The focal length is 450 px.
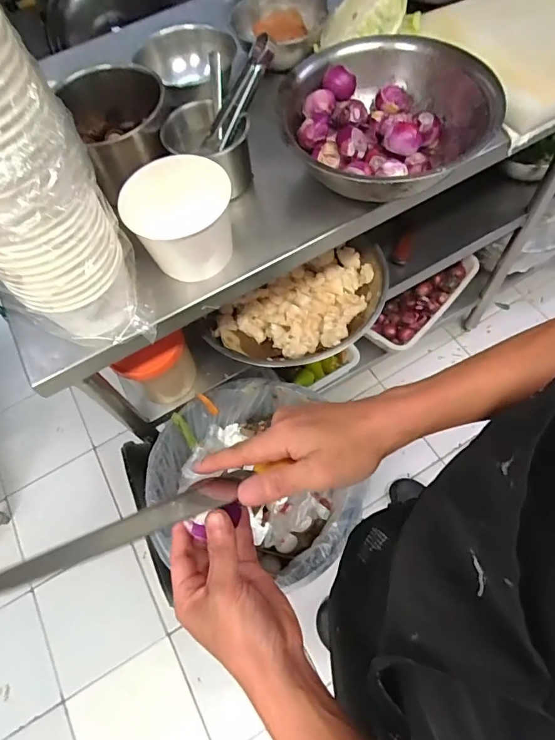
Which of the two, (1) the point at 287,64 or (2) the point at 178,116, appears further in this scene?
(1) the point at 287,64

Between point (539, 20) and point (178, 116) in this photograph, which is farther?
point (539, 20)

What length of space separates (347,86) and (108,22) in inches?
39.30

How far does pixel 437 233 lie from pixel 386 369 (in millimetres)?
545

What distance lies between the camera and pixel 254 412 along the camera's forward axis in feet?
3.14

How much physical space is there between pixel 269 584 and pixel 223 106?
1.970 feet

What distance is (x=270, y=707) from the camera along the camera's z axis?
0.30 metres

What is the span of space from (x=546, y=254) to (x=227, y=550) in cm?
123.5

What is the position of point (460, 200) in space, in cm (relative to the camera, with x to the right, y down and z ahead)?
(43.0, -39.8, 104.8)

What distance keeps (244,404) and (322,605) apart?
0.63 metres

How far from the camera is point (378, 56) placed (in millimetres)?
664

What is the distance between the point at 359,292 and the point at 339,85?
0.38 metres

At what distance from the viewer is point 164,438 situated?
836 mm

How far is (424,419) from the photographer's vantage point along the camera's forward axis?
33.5cm

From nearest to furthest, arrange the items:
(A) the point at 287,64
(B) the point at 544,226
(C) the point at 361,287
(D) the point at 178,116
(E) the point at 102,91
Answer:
1. (D) the point at 178,116
2. (E) the point at 102,91
3. (A) the point at 287,64
4. (C) the point at 361,287
5. (B) the point at 544,226

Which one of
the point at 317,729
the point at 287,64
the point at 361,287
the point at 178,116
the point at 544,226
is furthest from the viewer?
the point at 544,226

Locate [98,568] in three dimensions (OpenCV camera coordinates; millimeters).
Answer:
(-510, 563, 1267)

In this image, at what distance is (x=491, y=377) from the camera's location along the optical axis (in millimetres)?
335

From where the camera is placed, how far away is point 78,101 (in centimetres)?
66.3

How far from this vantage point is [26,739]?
3.637 feet

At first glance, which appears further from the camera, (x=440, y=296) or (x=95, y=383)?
(x=440, y=296)

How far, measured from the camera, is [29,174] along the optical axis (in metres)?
0.37

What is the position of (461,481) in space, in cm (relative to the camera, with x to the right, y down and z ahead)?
(11.2, 6.7, 27.1)
